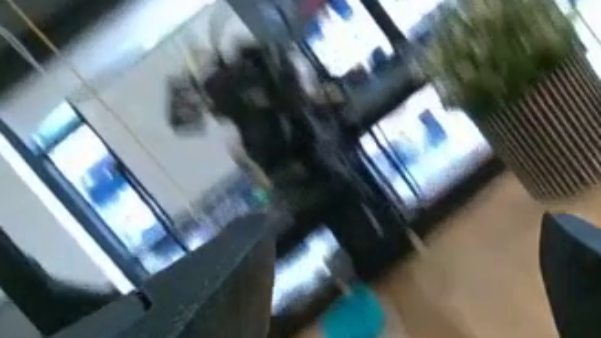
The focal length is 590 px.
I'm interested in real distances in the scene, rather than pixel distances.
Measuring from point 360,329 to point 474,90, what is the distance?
271 mm

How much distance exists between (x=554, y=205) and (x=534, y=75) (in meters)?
0.141

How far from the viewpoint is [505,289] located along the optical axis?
0.532m

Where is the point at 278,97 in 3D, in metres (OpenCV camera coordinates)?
(-0.021, -0.072, 0.602)

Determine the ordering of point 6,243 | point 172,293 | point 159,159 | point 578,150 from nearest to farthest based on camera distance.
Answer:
point 172,293, point 578,150, point 6,243, point 159,159

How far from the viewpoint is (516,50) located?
21.02 inches

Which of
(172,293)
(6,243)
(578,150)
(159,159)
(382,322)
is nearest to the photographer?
(172,293)

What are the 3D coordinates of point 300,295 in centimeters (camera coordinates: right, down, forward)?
(0.2, 17.5, 84.4)

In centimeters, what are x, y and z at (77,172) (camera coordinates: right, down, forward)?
(-125.9, 1.6, 351.8)

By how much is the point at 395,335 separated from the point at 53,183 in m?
3.325

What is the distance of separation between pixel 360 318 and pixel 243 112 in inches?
9.66

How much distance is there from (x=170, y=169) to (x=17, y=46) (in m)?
1.117

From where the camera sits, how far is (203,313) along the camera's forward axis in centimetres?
7.2

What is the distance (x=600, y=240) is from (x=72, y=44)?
369.9cm

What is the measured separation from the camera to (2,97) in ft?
11.555

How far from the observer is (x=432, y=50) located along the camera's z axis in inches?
23.38

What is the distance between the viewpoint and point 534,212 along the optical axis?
613mm

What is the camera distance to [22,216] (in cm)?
352.5

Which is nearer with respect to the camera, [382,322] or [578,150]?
[578,150]

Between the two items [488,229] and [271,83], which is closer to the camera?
[271,83]

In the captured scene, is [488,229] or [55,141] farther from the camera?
[55,141]

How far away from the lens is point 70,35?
3457 mm

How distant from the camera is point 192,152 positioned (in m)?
3.397
